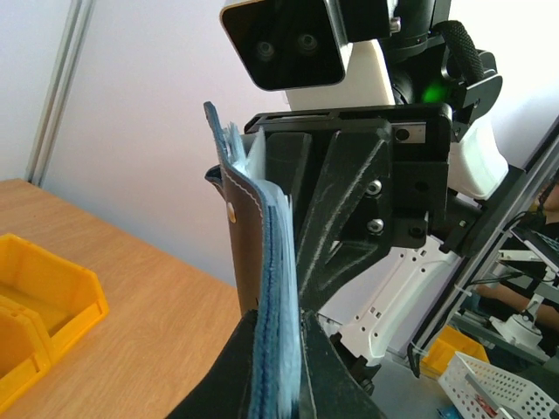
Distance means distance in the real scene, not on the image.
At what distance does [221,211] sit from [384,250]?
66.1 centimetres

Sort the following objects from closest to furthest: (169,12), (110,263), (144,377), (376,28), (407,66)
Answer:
(376,28) → (407,66) → (144,377) → (110,263) → (169,12)

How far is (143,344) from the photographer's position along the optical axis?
52.4 centimetres

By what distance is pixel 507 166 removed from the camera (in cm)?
42.1

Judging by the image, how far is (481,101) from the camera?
242 millimetres

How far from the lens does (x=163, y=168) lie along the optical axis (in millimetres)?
791

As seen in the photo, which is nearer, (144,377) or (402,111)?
(402,111)

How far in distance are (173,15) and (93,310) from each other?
0.602 m

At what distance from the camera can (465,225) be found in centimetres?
43.6

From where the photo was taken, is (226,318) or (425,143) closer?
(425,143)

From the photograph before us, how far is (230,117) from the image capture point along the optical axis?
2.459 feet

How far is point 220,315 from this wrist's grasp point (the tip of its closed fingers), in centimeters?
61.4

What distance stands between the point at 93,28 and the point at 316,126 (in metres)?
0.806

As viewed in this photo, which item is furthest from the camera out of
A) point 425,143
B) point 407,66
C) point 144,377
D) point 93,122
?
point 93,122

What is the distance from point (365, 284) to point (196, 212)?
434 millimetres

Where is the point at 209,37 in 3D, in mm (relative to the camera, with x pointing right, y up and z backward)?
(-143, 359, -719)

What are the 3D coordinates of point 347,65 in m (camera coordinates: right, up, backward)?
(0.028, 0.055, -0.134)

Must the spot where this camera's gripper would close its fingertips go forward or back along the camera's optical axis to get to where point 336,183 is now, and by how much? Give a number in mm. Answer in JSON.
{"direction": "forward", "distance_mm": 37}

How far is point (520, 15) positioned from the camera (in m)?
0.640

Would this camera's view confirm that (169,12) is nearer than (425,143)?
No

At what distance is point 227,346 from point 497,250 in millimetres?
802

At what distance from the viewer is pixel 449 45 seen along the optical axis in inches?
8.46

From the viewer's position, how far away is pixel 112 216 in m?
0.831

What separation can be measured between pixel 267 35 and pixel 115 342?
20.42 inches

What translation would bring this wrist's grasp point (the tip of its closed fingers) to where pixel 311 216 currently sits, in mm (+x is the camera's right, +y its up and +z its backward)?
(12, 30, -33)

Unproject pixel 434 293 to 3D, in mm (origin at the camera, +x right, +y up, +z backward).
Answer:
(368, -203, -793)

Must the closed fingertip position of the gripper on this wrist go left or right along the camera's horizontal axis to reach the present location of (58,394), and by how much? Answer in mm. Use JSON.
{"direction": "left", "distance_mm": 260}
